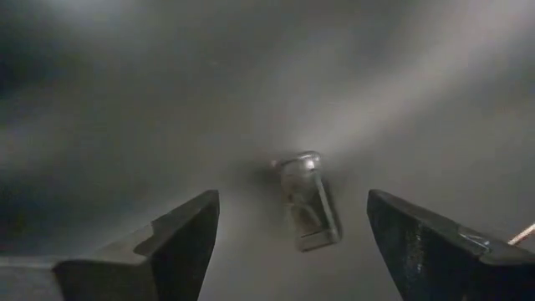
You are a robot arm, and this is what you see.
Query: What's the planar correction from the current tool axis to the small pale jar?
Result: right by 0.023 m and down by 0.070 m
Query: Advance the TCP 0.057 m along its approach direction: would it remain short of the small pale jar? Yes or no?
Result: yes
